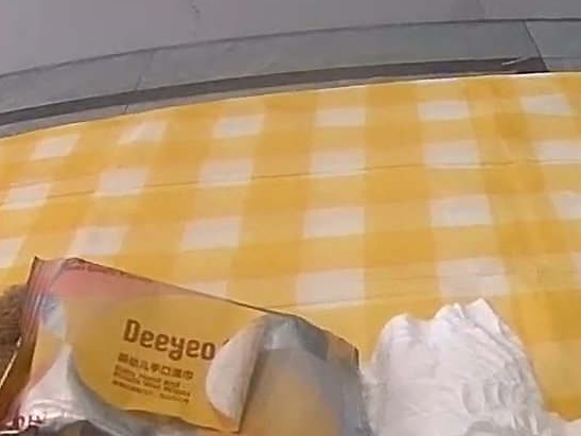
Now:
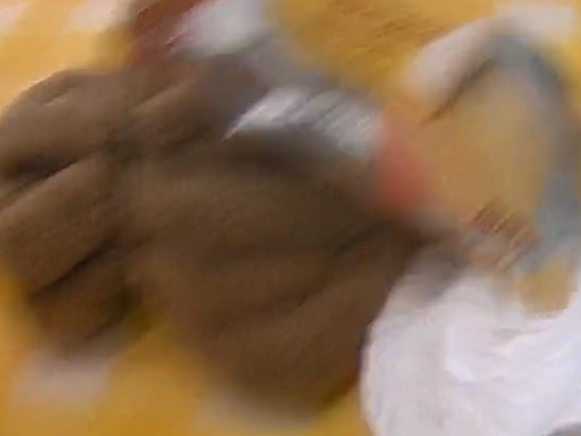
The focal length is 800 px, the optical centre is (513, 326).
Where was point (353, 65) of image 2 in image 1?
[165, 393]
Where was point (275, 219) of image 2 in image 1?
out of view
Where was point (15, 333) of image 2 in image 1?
out of view
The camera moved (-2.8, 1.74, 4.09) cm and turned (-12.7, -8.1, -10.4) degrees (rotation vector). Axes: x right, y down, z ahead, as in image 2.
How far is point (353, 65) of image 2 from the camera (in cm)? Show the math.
Match in image 1: (165, 393)
Lens distortion: too large to triangulate
Depth ≈ 18.0 cm
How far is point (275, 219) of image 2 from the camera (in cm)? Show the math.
Match in image 1: out of view, so can't triangulate
Depth ≈ 19.1 cm
